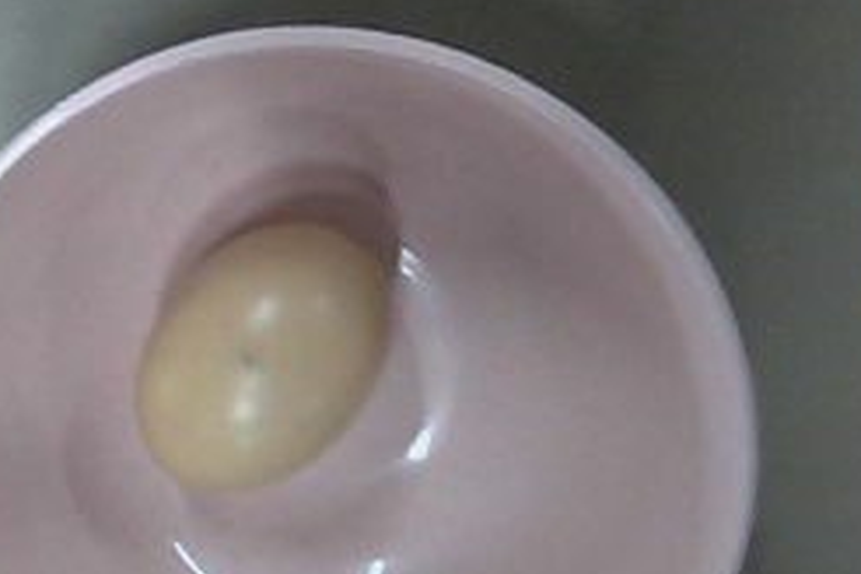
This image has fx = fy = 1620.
7 cm of clearance, enough for the egg @ (264, 355)? Reply YES or NO.
YES.
how far away is the egg @ (264, 355) from the camera in this shot
Answer in a sentence.
Seen from the camera, the egg @ (264, 355) lies at a depth of 31.0 cm.
